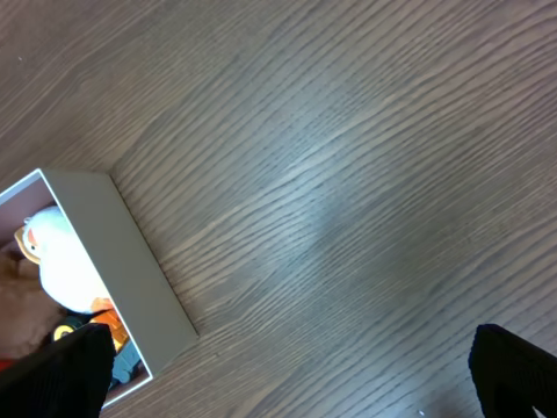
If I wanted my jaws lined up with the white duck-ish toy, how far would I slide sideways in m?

left 0.206

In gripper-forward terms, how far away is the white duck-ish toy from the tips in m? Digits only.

0.210

